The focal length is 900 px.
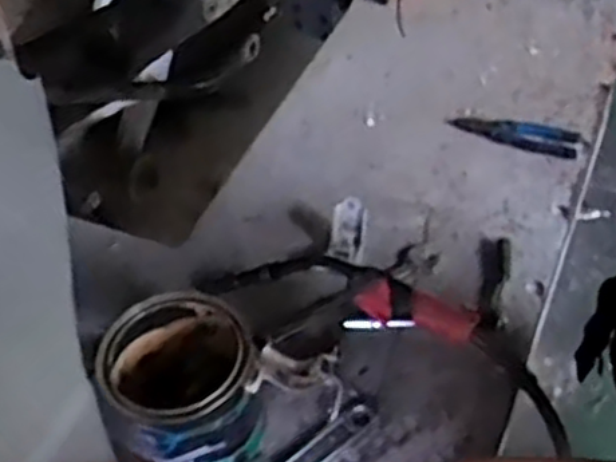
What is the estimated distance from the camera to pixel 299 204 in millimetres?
1293

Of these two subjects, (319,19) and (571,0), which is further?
(319,19)

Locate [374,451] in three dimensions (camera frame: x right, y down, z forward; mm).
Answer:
(78, 256, 1055)

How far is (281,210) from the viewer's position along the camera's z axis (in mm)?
1296

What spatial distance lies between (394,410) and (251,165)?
1.550ft

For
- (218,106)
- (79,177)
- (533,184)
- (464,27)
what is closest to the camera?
(533,184)

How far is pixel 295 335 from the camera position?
1175 mm

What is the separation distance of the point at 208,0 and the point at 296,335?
0.437m

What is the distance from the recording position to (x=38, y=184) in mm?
325

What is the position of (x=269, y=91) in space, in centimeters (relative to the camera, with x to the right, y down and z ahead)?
(-9.0, -33.6, 218.0)

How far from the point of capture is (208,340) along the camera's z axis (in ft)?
3.593

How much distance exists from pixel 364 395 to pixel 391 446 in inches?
2.81

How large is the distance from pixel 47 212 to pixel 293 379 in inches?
31.92

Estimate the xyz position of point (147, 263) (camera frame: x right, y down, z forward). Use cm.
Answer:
(-21.6, 4.3, 127.4)

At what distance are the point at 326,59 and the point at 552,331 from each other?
731 mm

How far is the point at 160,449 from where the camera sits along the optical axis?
968 millimetres

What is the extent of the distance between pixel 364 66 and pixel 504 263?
18.98 inches

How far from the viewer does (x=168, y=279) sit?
1.265m

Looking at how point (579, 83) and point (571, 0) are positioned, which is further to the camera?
point (571, 0)

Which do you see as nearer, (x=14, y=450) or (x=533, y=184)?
(x=14, y=450)

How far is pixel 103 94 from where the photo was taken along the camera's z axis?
0.955 m

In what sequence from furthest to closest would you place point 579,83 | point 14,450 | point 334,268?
1. point 579,83
2. point 334,268
3. point 14,450

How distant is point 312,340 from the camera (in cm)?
117.3
